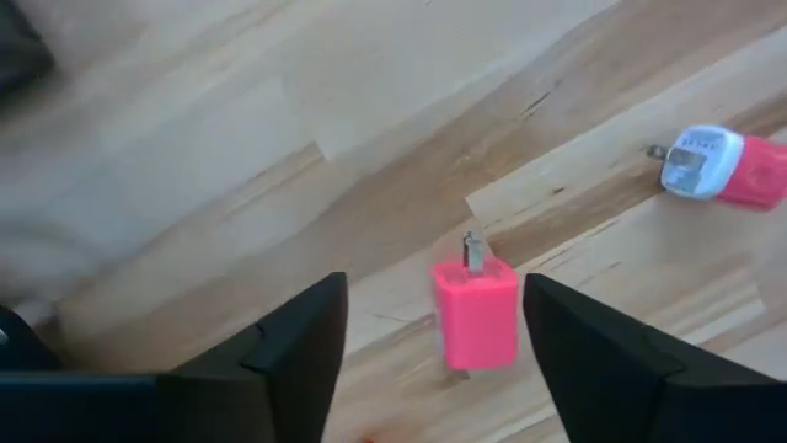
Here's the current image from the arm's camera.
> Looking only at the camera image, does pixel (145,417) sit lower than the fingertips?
Yes
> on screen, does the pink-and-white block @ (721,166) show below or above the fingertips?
Above
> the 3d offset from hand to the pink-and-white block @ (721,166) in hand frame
4.8 inches right, 0.9 inches up, 2.5 inches forward
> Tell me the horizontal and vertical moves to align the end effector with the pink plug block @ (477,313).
0.9 inches right, 1.4 inches down
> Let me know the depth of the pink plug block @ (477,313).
Roughly 6.6 inches
